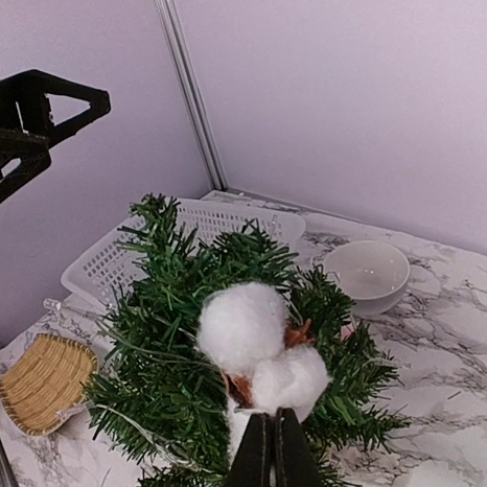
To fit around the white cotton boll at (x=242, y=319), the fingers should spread 2.4 cm.
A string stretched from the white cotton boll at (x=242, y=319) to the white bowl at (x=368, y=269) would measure 43.0 cm.
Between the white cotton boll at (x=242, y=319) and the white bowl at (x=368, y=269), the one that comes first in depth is the white cotton boll.
